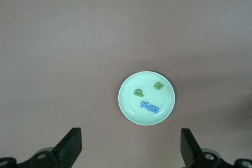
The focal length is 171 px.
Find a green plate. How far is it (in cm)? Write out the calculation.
Pixel: (131, 109)
Opposite edges: (118, 98), (175, 98)
Apparent size = 175 - 118 = 57 px
Actual size ≈ 20.0 cm
Depth = focal length × actual size / apparent size = 171 × 20.0 / 57 = 60.0 cm
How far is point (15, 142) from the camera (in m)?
0.664
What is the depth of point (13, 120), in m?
0.648
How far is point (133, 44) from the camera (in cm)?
59.1
